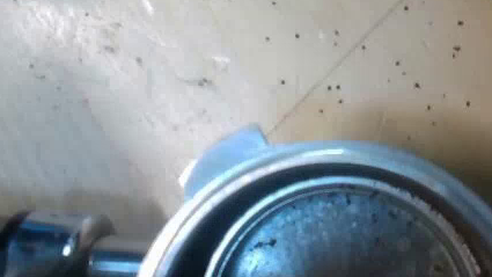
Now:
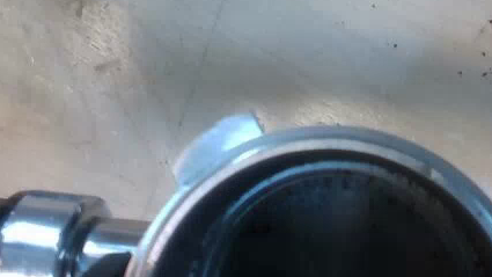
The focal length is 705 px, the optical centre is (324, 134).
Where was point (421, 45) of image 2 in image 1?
out of view
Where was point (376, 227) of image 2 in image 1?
moved
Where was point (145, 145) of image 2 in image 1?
out of view
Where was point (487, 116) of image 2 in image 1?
out of view
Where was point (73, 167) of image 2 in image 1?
out of view
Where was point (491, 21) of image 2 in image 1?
out of view
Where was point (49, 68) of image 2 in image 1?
out of view
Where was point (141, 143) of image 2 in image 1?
out of view
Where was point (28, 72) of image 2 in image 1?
out of view
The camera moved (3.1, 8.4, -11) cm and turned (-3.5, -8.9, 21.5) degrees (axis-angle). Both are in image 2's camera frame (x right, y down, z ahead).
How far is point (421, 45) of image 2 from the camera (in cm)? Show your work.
In image 1: out of view, so can't triangulate
Estimated depth ≈ 24.2 cm
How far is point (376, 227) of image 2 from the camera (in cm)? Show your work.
In image 1: it moved, so can't triangulate
Estimated depth ≈ 11.6 cm
